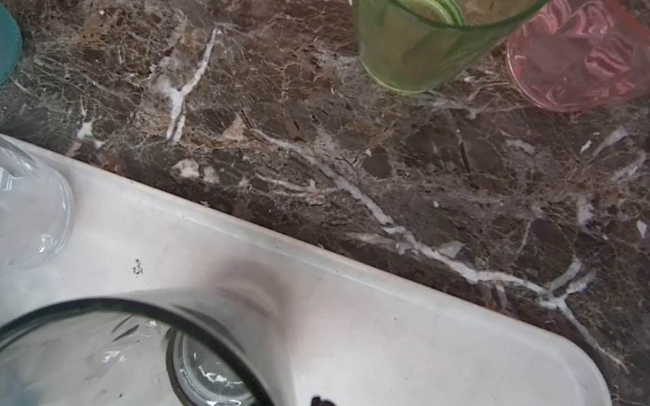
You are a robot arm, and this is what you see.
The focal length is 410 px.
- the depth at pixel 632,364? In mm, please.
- 234 millimetres
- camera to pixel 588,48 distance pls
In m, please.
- 0.179 metres
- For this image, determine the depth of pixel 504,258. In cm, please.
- 23.7 centimetres
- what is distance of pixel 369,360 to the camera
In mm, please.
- 224 millimetres
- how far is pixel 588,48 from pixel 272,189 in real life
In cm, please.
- 15.9 centimetres
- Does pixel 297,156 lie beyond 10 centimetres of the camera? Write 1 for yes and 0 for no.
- 1
